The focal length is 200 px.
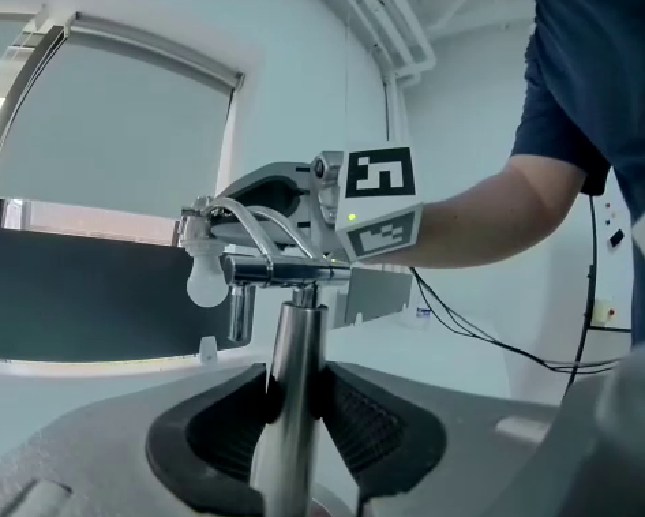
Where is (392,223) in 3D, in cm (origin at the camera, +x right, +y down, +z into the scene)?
(5.3, -2.7, 15.3)

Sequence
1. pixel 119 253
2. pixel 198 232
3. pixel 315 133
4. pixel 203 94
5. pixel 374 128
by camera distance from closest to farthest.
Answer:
pixel 198 232 → pixel 119 253 → pixel 203 94 → pixel 315 133 → pixel 374 128

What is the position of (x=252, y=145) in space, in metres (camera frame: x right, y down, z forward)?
(-0.222, -0.376, 0.606)

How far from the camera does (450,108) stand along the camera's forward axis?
4.410ft

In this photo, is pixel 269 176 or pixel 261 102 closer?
pixel 269 176

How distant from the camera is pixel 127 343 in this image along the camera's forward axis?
0.274 meters

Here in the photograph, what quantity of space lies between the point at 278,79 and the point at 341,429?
1.013m

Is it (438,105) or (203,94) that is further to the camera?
(438,105)

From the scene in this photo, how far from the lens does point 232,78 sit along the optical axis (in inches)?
25.12

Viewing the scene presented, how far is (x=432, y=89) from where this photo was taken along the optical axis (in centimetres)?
142.5

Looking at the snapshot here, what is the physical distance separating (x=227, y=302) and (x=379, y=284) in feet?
2.493

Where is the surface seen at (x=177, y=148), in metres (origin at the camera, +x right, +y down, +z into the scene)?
(-0.448, -0.357, 0.515)

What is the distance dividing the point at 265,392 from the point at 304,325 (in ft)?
0.146

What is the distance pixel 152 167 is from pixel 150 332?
0.475m

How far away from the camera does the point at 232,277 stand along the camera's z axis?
2.88 inches

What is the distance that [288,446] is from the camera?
0.084m

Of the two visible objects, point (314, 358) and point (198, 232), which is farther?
point (198, 232)

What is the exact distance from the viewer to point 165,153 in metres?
0.488

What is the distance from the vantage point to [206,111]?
1.887ft

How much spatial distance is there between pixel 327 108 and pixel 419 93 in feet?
4.186

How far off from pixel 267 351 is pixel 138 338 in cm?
32.3

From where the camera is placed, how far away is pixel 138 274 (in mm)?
296

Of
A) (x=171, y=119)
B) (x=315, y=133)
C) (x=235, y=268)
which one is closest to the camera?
(x=235, y=268)
